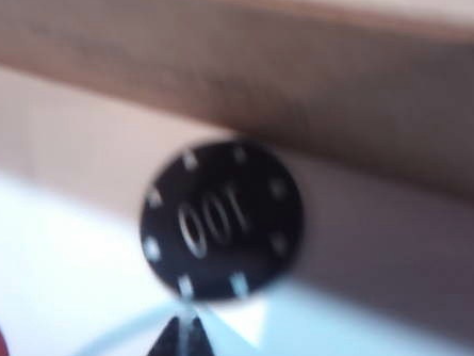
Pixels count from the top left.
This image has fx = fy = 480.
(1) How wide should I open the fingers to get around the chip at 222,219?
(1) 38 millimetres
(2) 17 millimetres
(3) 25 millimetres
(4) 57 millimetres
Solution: 1
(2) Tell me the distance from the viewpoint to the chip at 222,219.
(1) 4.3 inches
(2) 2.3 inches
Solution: 1
